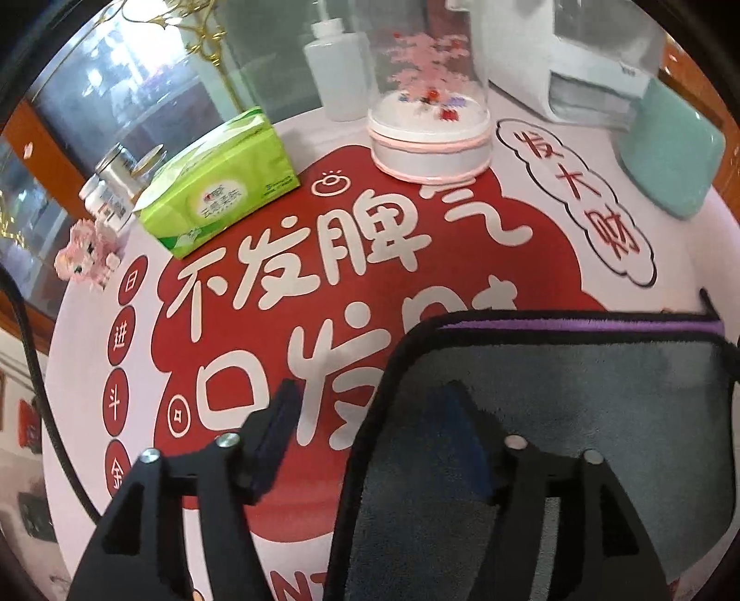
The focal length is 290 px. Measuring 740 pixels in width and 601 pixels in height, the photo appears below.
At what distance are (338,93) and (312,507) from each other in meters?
0.358

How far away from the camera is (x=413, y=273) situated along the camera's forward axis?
168 millimetres

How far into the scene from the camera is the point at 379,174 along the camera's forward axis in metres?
0.215

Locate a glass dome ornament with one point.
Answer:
(428, 116)

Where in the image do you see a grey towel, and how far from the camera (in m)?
(601, 407), 0.104 m

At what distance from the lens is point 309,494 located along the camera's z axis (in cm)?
12.4

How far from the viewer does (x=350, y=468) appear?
0.114 m

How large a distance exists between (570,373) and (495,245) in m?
0.092

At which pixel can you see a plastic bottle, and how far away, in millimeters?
(340, 70), 211 millimeters

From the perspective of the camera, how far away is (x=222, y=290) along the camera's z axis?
0.192 meters

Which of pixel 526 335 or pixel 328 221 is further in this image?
pixel 328 221

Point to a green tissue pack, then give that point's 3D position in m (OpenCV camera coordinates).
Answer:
[218,185], at (-0.116, -0.099, 0.183)

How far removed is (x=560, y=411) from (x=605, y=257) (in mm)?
121

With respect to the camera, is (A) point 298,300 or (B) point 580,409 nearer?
(B) point 580,409

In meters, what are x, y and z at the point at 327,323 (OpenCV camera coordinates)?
(-0.023, 0.006, 0.164)

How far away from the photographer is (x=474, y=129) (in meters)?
0.163

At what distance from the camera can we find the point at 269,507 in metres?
0.122

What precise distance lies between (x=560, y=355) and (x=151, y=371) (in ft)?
0.913

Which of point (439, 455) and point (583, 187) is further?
point (583, 187)

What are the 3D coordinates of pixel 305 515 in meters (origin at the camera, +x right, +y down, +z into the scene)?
(-0.033, 0.105, 0.119)

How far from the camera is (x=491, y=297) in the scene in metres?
0.152
